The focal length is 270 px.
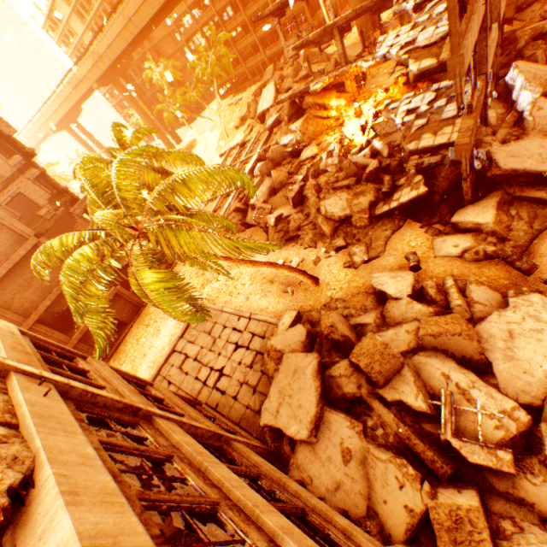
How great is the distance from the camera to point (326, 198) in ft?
53.7

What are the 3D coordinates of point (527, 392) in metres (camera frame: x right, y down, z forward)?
(7.00, 3.28, 7.53)

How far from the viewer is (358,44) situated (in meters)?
31.2

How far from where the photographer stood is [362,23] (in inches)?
1187

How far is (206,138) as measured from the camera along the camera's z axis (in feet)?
188

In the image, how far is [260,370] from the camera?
13492 millimetres

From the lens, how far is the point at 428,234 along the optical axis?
13.3 m

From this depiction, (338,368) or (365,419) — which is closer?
(365,419)

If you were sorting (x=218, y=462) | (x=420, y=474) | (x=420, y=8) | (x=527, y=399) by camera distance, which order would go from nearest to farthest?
1. (x=218, y=462)
2. (x=420, y=474)
3. (x=527, y=399)
4. (x=420, y=8)

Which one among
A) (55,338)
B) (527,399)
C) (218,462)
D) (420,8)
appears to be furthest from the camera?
(55,338)

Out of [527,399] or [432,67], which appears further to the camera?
[432,67]

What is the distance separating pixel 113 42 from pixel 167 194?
163 feet

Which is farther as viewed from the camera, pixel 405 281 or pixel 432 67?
pixel 405 281

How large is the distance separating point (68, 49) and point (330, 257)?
90118 mm

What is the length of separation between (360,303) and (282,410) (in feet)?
18.9

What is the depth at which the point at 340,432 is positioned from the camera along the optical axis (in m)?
8.70

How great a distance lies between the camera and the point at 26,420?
11.0ft

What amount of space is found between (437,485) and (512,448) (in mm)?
2053

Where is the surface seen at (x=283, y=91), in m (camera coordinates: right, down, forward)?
(1.16, -21.50, 32.38)

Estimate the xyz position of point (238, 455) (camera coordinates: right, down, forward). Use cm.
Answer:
(-96, 506, 758)

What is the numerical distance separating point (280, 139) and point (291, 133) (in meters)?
1.17

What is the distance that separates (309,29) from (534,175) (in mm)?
21381

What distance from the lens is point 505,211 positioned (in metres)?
11.4
